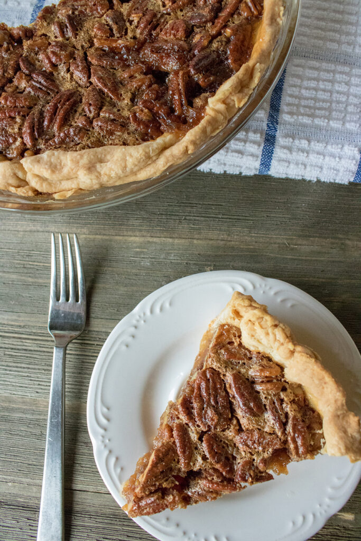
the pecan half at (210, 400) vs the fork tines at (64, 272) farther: fork tines
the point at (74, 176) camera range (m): 0.319
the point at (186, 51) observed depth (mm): 328
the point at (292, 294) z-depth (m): 0.362
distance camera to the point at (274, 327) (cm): 32.5
